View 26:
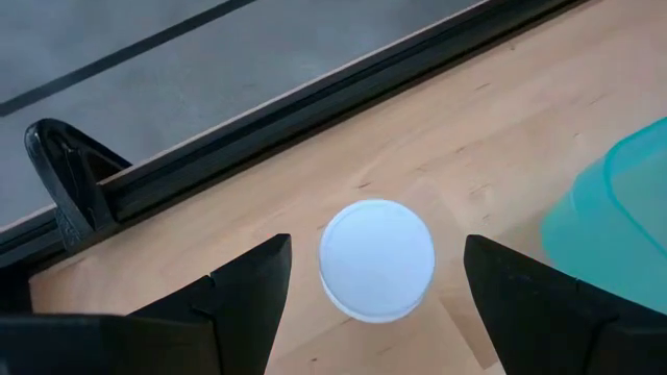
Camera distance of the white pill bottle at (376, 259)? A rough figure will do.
Approximately 108 mm
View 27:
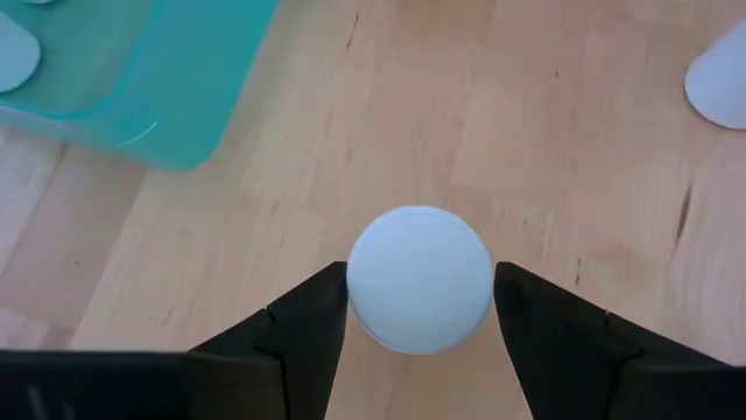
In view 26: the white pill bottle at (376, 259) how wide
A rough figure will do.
Approximately 37 mm
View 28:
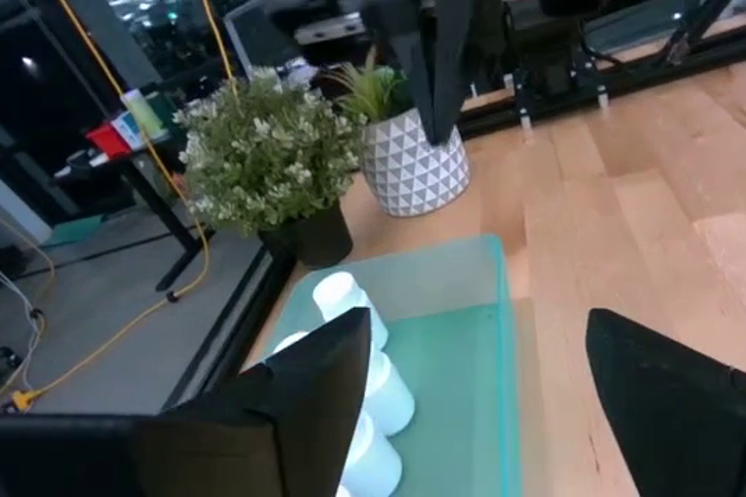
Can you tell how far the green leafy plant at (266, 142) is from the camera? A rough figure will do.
Approximately 411 mm
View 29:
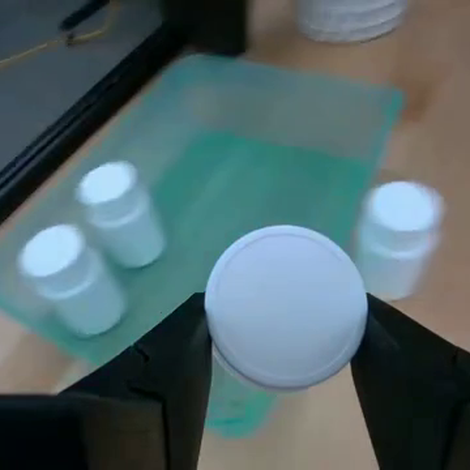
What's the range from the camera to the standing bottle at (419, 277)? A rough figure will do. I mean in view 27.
Approximately 97 mm
